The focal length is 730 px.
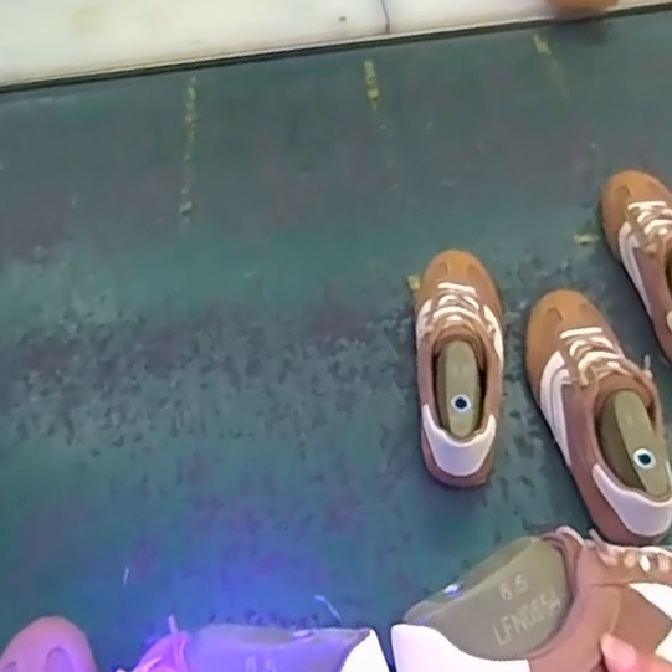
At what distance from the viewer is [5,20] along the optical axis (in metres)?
1.145

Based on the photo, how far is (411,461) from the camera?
0.727m

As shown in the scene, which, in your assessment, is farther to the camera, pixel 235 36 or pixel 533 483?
pixel 235 36

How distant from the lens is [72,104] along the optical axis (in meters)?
1.064

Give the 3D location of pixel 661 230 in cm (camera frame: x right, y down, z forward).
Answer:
(34.0, -11.2, 76.8)

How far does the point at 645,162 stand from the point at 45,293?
768 millimetres

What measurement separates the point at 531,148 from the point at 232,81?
45.6cm

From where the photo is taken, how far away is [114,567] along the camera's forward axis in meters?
0.679

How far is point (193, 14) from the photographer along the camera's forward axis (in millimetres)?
1101

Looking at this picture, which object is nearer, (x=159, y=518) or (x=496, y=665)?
(x=496, y=665)

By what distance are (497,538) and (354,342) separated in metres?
0.244

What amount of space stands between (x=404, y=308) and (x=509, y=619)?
450 millimetres

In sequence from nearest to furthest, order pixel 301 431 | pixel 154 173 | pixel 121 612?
pixel 121 612, pixel 301 431, pixel 154 173

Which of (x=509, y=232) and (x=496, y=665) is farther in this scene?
(x=509, y=232)

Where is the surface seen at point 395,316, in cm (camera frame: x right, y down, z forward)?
(6.5, -2.4, 81.4)

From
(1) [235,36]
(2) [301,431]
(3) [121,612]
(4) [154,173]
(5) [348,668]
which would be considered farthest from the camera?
(1) [235,36]

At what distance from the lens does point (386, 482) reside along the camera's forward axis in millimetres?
716

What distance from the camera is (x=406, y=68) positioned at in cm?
105.0

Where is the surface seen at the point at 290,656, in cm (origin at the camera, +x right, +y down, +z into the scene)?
(-2.3, 15.9, 39.1)

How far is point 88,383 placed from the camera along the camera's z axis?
794 millimetres

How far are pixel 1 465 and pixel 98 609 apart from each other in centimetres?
18.8

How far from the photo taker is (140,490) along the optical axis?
0.721 metres
